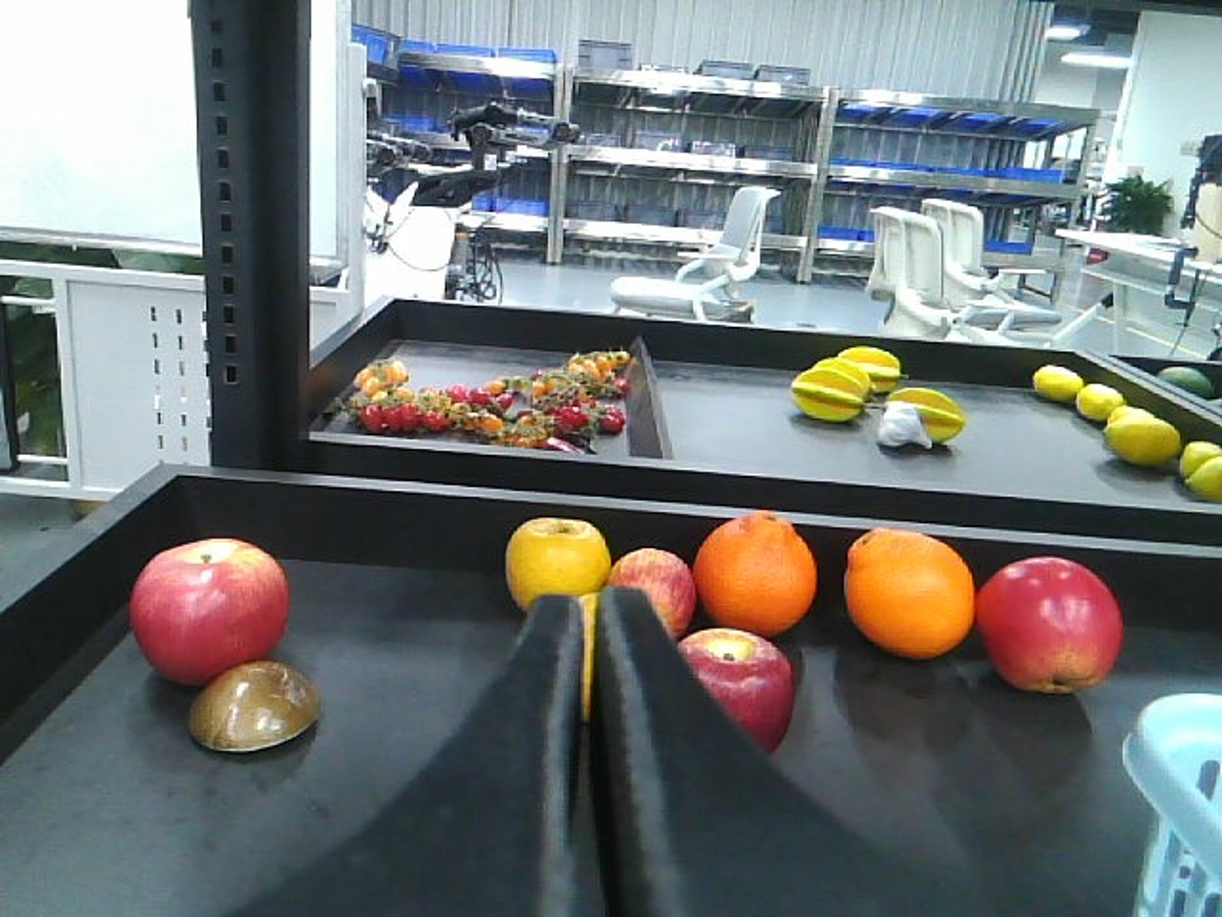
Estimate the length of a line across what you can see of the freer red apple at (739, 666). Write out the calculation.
Actual size ≈ 7.1 cm
Edges: (703, 631), (790, 717)
Apparent size = sqrt((790 - 703)^2 + (717 - 631)^2) = 122 px
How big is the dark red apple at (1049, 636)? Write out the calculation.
Actual size ≈ 9.3 cm
Edges: (1049, 556), (1049, 692)
Apparent size = 692 - 556 = 136 px
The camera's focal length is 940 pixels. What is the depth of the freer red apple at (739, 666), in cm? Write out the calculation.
Distance from the camera = focal length * actual size / apparent size = 940 * 7.1 / 122 = 54.7 cm
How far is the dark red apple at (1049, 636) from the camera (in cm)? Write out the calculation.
Distance from the camera = focal length * actual size / apparent size = 940 * 9.3 / 136 = 64.3 cm
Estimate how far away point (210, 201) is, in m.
0.740
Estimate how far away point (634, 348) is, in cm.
147.2
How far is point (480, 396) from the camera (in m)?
1.178
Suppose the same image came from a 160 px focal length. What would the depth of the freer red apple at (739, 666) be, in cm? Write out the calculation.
Distance from the camera = focal length * actual size / apparent size = 160 * 7.1 / 122 = 9.3 cm
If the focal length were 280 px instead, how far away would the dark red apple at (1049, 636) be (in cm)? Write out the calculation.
Distance from the camera = focal length * actual size / apparent size = 280 * 9.3 / 136 = 19.1 cm
